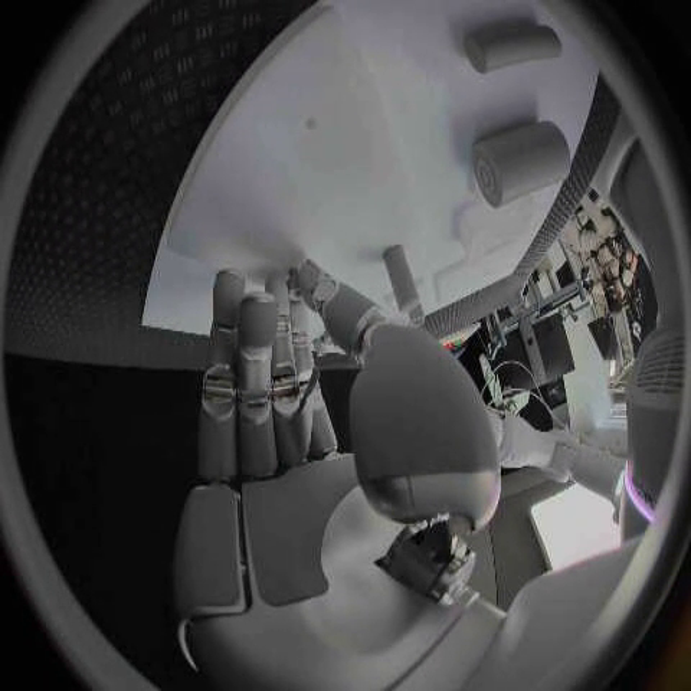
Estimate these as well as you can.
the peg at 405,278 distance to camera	122 millimetres.
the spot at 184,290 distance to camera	108 millimetres.
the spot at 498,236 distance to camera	155 millimetres.
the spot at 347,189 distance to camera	86 millimetres.
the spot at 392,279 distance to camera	127 millimetres.
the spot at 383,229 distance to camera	119 millimetres.
